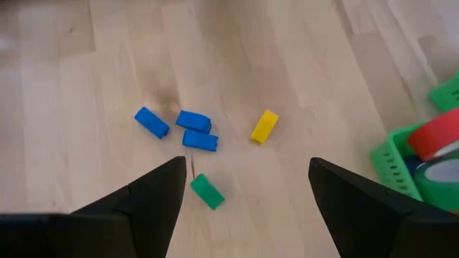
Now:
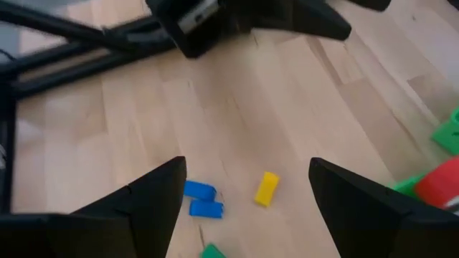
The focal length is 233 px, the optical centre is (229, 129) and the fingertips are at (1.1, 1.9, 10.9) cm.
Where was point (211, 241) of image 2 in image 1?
[203, 173]
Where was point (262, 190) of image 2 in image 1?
[259, 128]
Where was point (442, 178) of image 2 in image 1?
[438, 128]
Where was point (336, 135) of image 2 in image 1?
[339, 85]
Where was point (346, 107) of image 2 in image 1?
[353, 58]
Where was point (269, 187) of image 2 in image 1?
[266, 126]
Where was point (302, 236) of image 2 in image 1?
[293, 175]
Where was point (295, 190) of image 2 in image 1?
[291, 132]
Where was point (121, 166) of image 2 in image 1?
[110, 91]
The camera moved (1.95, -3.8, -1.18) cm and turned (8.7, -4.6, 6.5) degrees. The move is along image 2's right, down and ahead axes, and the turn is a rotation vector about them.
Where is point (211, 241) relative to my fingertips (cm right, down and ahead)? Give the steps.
In image 1: (203, 173)
Lens distortion: small
Corrected for the turn = (203, 173) rotated by (-8.7, 4.6, -6.5) degrees = (228, 212)
Shift in y = 212 - 241 = -29 px
Pixels from centre = 212 - 129 = 83 px
Depth = (focal length × move down - pixels from centre × move ahead) / shift = (233 × (-3.8) - 83 × (-1.18)) / (-29) = (-885.4 - (-97.94)) / (-29) = -787.46 / (-29) = 27.2 cm
Right of the camera ≈ -2.0 cm
Down from the camera ≈ 13.2 cm
From the fingertips = (right, down, depth) - fingertips = (-2.0, 13.2, 27.2) - (1.1, 1.9, 10.9) = (-3.1, 11.3, 16.3) cm
Between the fingers? no
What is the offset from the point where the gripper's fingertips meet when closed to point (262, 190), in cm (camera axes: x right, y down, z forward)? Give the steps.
In image 1: (259, 128)
Lens distortion: small
Corrected for the turn = (259, 128) rotated by (-8.7, 4.6, -6.5) degrees = (280, 159)
Shift in y = 159 - 190 = -31 px
Pixels from centre = 159 - 129 = 30 px
Depth = (focal length × move down - pixels from centre × move ahead) / shift = (233 × (-3.8) - 30 × (-1.18)) / (-31) = (-885.4 - (-35.4)) / (-31) = -850 / (-31) = 27.4 cm
Right of the camera = (x - centre x) × depth / focal length = (262 - 229) × 27.4 / 233 = 3.9 cm
Down from the camera = (y - centre y) × depth / focal length = (190 - 129) × 27.4 / 233 = 7.2 cm
From the fingertips = (right, down, depth) - fingertips = (3.9, 7.2, 27.4) - (1.1, 1.9, 10.9) = (2.8, 5.3, 16.5) cm
Between the fingers? no
